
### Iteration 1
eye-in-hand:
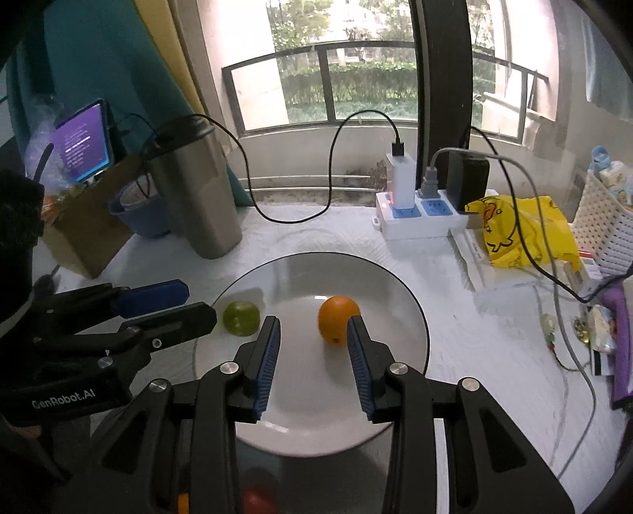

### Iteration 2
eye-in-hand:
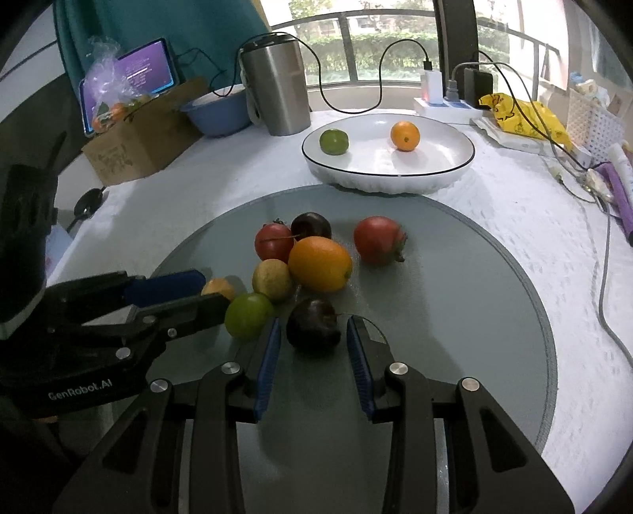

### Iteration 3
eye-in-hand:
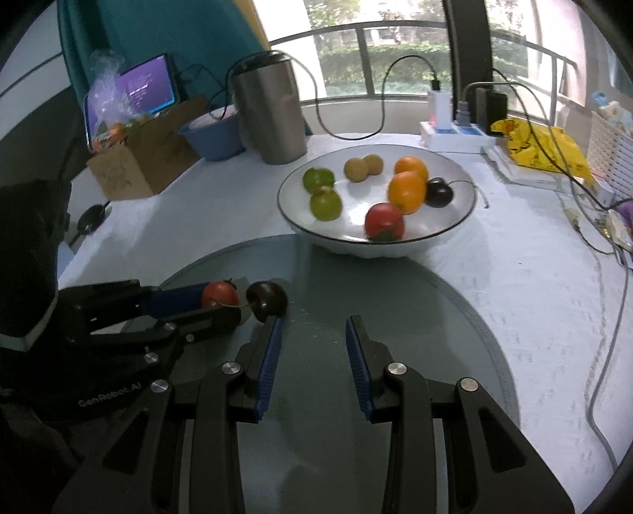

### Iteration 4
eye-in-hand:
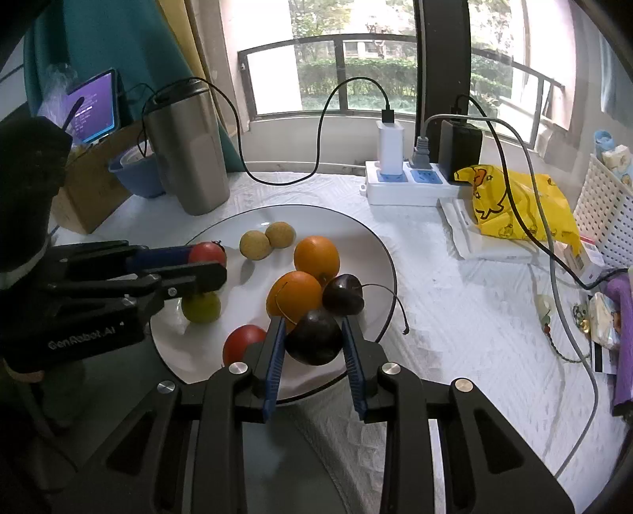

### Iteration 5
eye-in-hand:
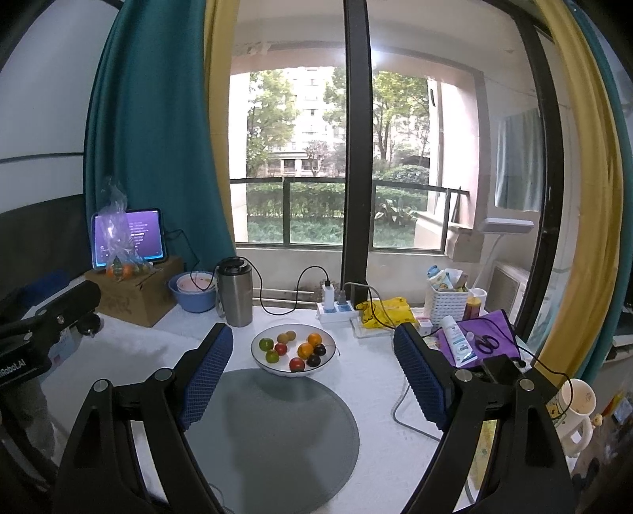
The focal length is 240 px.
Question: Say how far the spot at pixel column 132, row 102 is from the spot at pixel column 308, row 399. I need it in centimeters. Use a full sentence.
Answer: The spot at pixel column 132, row 102 and the spot at pixel column 308, row 399 sit about 93.0 cm from each other.

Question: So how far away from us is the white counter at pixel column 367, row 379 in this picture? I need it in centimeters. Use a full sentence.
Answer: From the viewpoint of this photo, the white counter at pixel column 367, row 379 is 42.2 cm away.

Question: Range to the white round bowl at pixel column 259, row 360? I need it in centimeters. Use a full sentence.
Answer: In this image, the depth of the white round bowl at pixel column 259, row 360 is roughly 46.0 cm.

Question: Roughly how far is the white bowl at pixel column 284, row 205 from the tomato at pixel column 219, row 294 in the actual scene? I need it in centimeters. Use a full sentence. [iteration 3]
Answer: The distance from the white bowl at pixel column 284, row 205 to the tomato at pixel column 219, row 294 is 9.4 cm.

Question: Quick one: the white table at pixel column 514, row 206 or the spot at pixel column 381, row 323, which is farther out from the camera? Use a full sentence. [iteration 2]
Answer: Of the spot at pixel column 381, row 323 and the white table at pixel column 514, row 206, the more remote from the camera is the white table at pixel column 514, row 206.

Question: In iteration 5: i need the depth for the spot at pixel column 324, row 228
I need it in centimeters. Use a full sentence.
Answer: The spot at pixel column 324, row 228 has a depth from the camera of 211.2 cm.

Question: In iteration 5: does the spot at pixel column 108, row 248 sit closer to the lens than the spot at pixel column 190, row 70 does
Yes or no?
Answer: No.

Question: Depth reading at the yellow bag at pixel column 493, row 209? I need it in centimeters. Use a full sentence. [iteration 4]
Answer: The camera sees the yellow bag at pixel column 493, row 209 at a depth of 16.5 cm.

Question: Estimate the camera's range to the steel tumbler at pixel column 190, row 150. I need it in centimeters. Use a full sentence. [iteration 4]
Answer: The estimated depth of the steel tumbler at pixel column 190, row 150 from the camera is 22.9 cm.

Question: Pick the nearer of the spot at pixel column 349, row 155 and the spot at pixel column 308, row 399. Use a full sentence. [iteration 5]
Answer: Depth-wise, of the spot at pixel column 349, row 155 and the spot at pixel column 308, row 399, the nearer is the spot at pixel column 308, row 399.

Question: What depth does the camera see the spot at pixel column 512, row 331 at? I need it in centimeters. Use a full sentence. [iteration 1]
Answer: The image puts the spot at pixel column 512, row 331 at a depth of 15.6 cm.

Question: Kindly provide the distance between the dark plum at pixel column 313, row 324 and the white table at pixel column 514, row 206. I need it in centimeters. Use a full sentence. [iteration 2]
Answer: The vector from the dark plum at pixel column 313, row 324 to the white table at pixel column 514, row 206 has a length of 20.6 cm.

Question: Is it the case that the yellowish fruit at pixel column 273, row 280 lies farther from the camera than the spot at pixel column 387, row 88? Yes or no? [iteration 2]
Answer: No.

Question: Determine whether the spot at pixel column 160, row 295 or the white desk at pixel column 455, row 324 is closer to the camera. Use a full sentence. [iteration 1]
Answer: Looking at the spot at pixel column 160, row 295 and the white desk at pixel column 455, row 324, what sits nearer the lens is the spot at pixel column 160, row 295.

